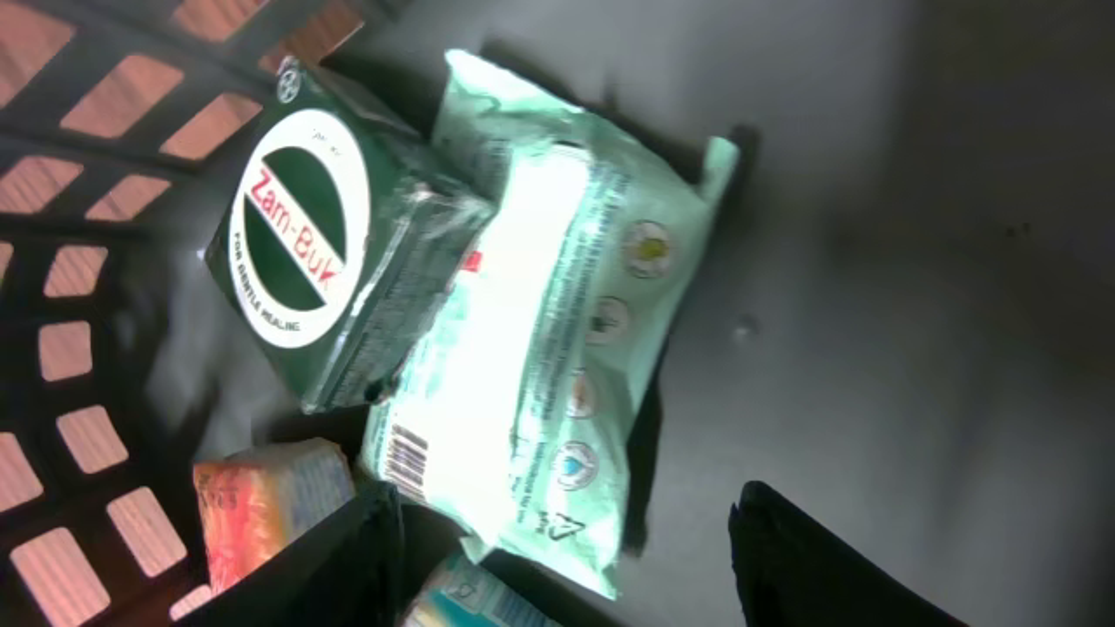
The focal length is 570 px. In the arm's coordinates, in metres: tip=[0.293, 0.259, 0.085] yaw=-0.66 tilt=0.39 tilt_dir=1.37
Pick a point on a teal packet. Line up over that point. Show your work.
Teal packet: pixel (551, 441)
Going straight down, the gripper lands at: (588, 437)
Error right in the picture ≈ -0.009 m
Error up in the picture ≈ 0.000 m
Picture right, in the arm's axes = (cos(yaw), sin(yaw)) = (cos(-0.66), sin(-0.66)) = (0.790, -0.613)
Picture up, in the arm's axes = (-sin(yaw), cos(yaw)) = (0.613, 0.790)
Move = error right * picture right + error up * picture up = -0.009 * (0.790, -0.613) + 0.000 * (0.613, 0.790) = (-0.007, 0.006) m
Target = tip + move = (0.293, 0.259) + (-0.007, 0.006) = (0.286, 0.265) m
Length of the move = sqrt((-0.007)^2 + 0.006^2) = 0.009 m
Already lined up (within 0.02 m)? 0.009 < 0.02, so yes
